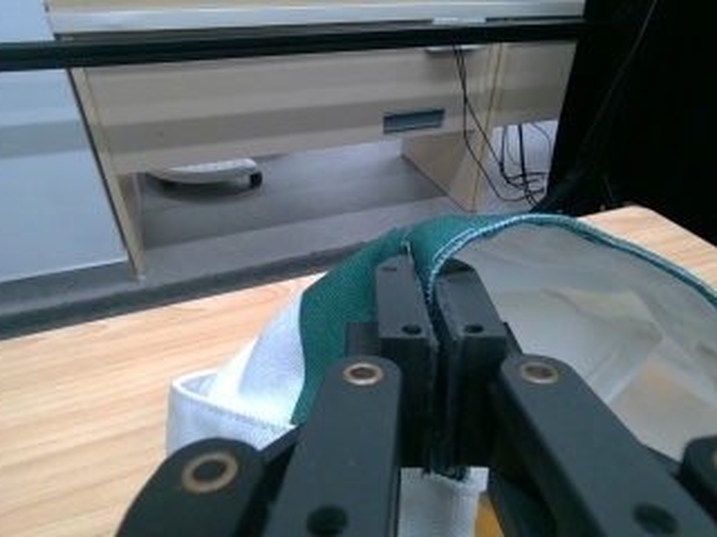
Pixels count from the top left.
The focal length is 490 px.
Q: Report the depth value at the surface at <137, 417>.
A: 36.7cm
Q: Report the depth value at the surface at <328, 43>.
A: 100.6cm
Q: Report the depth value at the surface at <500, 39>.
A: 117.6cm
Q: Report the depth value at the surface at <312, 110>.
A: 141.1cm
